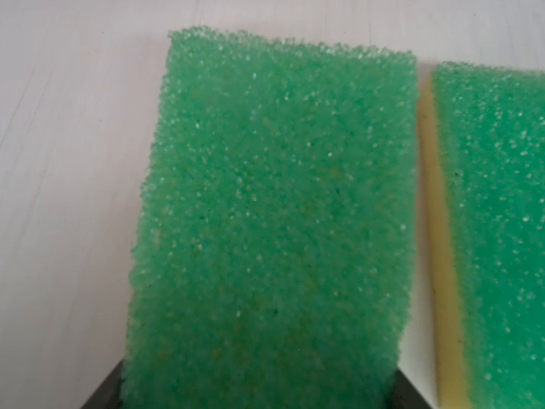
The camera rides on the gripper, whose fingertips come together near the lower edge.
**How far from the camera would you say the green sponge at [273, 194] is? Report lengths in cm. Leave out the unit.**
9

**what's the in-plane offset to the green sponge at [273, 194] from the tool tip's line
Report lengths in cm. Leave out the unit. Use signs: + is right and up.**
(0, 4)

